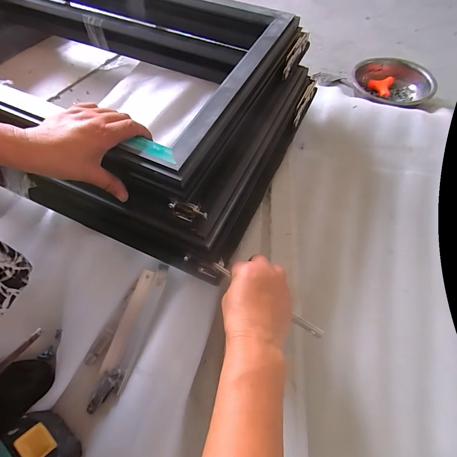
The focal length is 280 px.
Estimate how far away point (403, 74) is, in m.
0.617
